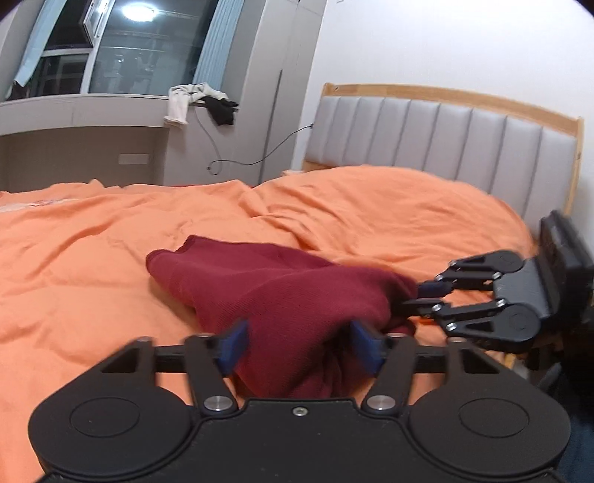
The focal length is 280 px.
1. What is the distance between the camera and the spot at pixel (x=182, y=129)? Answer in a sentence.
In camera coordinates, the spot at pixel (x=182, y=129) has a depth of 152.7 cm.
2. How much distance separates the camera from the spot at pixel (x=340, y=244)? Answer in a sentence.
The distance from the camera to the spot at pixel (x=340, y=244) is 53.7 cm.
3. what is the distance from camera to the spot at pixel (x=292, y=62) minus the distance to the spot at pixel (x=469, y=402)
Answer in a sentence.
The camera's distance to the spot at pixel (x=292, y=62) is greater than its distance to the spot at pixel (x=469, y=402) by 174.1 cm.
4. Tell me how far into the scene the spot at pixel (x=113, y=253) sits, measured from the camera. Answer in a sentence.
The range from the camera to the spot at pixel (x=113, y=253) is 32.0 cm.
5. camera to the spot at pixel (x=534, y=291) distance pls
Answer in a sentence.
The z-distance from the camera to the spot at pixel (x=534, y=291) is 19.6 cm.
6. please estimate depth for the spot at pixel (x=343, y=121)
Answer in a sentence.
Measured from the camera, the spot at pixel (x=343, y=121) is 143.0 cm away.
7. The spot at pixel (x=469, y=402) to the spot at pixel (x=534, y=291), how far? Answer in a sentence.
Measured in 3D, the distance from the spot at pixel (x=469, y=402) to the spot at pixel (x=534, y=291) is 22.7 cm.
